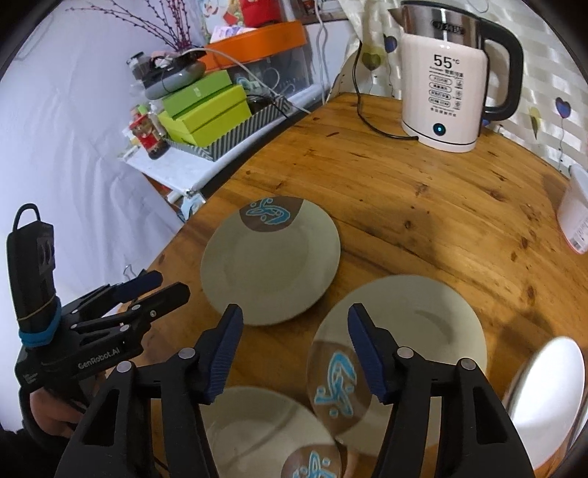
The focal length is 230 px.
- Which edge of the photo, right or left, is the kettle farther from?
= left
- In which direction, left or right, would the kettle travel across the frame if it were taken away from the middle?
= right
